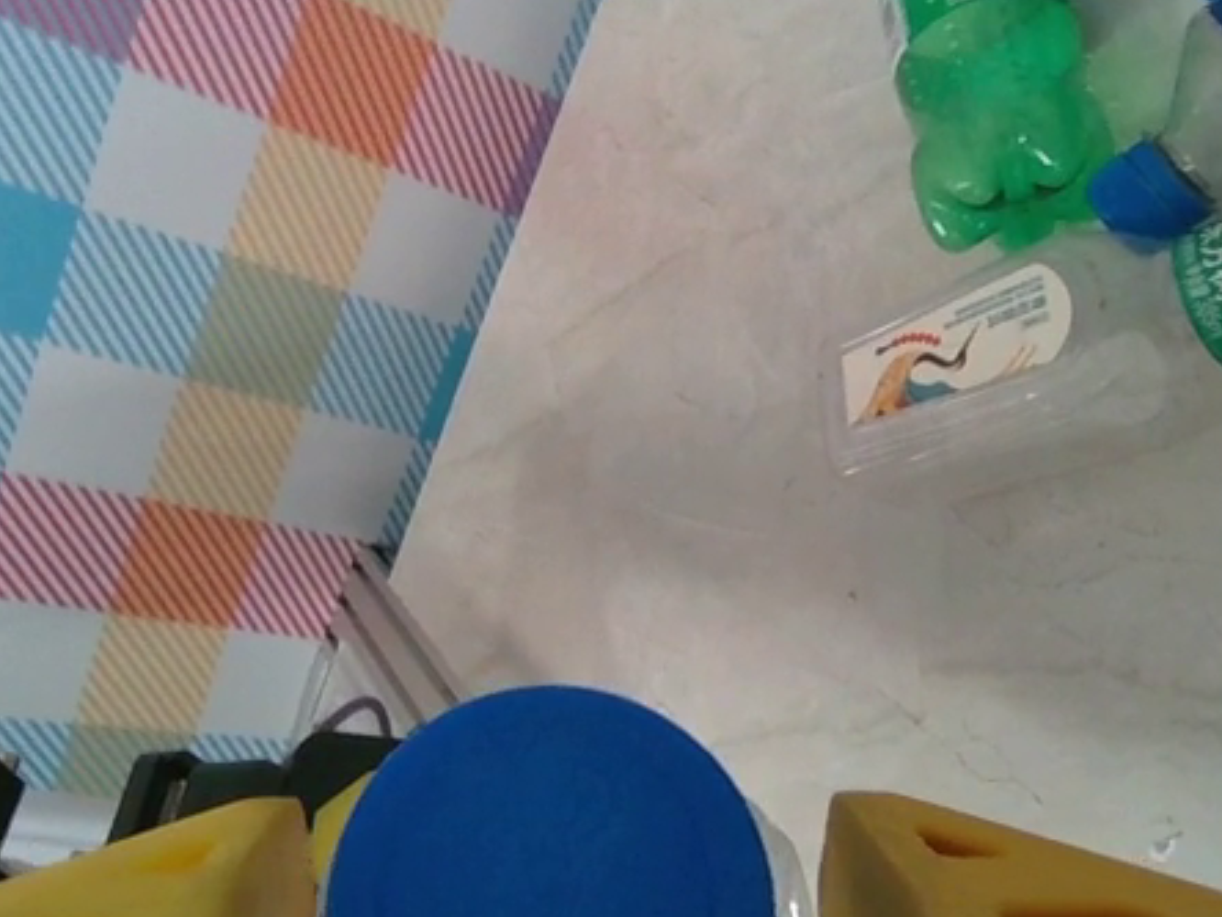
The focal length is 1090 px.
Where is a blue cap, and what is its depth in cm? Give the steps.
Pixel: (549, 885)
Edges: (328, 896), (772, 896)
Size in pixels = 772 − 328 = 444 px
Physical size ≈ 3.3 cm
Depth = focal length × physical size / size in pixels = 1090 × 3.3 / 444 = 8.1 cm
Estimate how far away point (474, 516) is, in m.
0.67
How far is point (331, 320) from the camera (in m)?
0.73
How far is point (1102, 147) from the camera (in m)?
0.33
